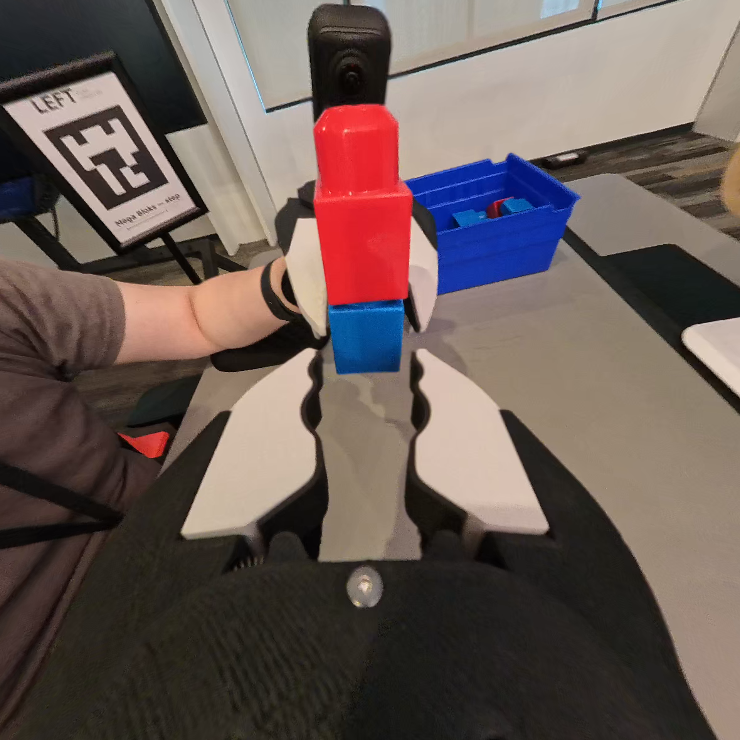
> Depth to pixel column 212, row 219, please.
~2.32 m
> Depth to pixel column 657, row 503, please.
~0.24 m
> Depth to pixel column 306, row 145, please.
~2.36 m
> Depth to pixel column 47, row 217, please.
~2.26 m
> Depth to pixel column 227, row 39, please.
~1.95 m
> Depth to pixel column 193, row 133, please.
~2.08 m
> the depth at pixel column 337, row 80?
~0.18 m
> Measure the straight-line distance from pixel column 227, row 39 to pixel column 657, row 503.
~2.99 m
